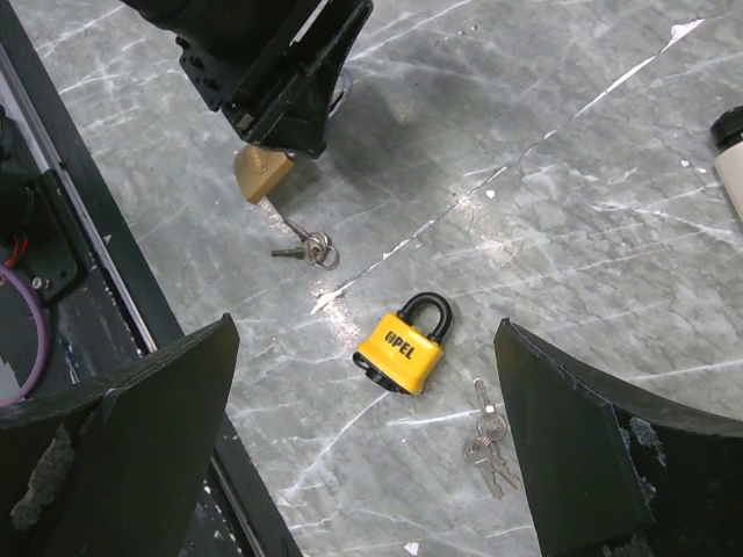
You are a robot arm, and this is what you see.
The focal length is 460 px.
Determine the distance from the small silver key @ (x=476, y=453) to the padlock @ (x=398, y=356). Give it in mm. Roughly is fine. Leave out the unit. 83
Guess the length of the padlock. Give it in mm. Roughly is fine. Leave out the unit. 71
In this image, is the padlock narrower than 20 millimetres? No
